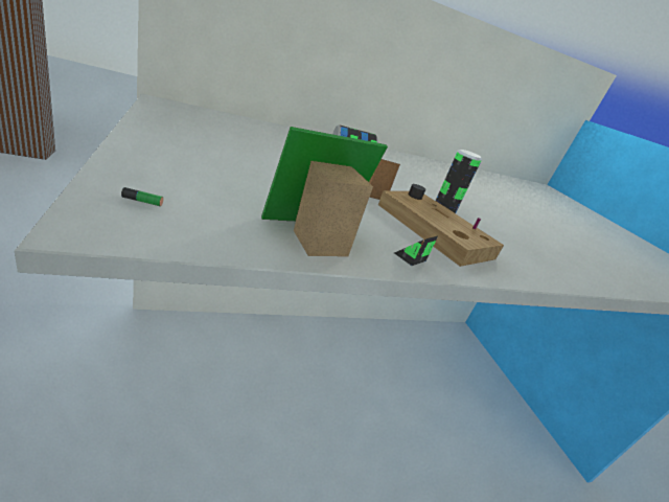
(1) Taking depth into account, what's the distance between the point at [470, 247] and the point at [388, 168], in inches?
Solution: 9.4
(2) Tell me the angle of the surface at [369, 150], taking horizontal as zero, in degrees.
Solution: 76
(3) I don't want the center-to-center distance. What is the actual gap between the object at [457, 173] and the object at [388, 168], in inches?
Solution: 4.6
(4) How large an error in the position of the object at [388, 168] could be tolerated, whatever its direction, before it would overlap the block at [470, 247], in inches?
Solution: 0.6
